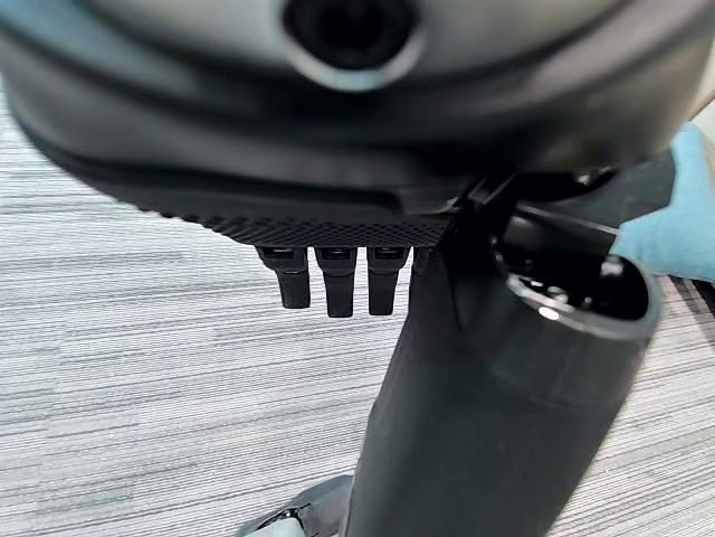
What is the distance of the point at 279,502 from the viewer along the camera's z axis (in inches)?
19.53

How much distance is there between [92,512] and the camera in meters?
0.460

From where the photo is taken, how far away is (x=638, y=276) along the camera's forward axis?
65mm

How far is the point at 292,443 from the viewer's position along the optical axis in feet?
1.744

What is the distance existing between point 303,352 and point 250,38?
0.581 meters

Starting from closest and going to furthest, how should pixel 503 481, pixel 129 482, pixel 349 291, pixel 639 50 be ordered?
pixel 639 50 < pixel 503 481 < pixel 349 291 < pixel 129 482

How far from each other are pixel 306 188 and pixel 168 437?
0.595 metres

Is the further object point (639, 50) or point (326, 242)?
point (326, 242)

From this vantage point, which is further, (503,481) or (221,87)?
(503,481)

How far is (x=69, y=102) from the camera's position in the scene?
1.86 inches

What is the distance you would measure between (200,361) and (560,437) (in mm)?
599

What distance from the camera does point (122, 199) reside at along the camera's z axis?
63mm

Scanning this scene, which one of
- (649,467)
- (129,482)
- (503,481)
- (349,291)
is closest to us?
(503,481)

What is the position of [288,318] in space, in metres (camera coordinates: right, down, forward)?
(-0.154, 0.066, 0.614)

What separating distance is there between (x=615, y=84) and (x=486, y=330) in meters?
0.041

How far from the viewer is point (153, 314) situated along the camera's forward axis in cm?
57.3

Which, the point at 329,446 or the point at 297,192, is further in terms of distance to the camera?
the point at 329,446

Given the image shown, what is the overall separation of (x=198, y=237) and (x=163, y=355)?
0.223 meters

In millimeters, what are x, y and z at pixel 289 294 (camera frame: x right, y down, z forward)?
(-38, 6, 155)

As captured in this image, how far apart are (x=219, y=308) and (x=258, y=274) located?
0.090m

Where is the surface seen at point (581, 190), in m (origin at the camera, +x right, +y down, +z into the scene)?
(0.038, -0.017, 0.063)

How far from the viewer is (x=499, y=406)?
0.209 feet

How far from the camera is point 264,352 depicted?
581 millimetres
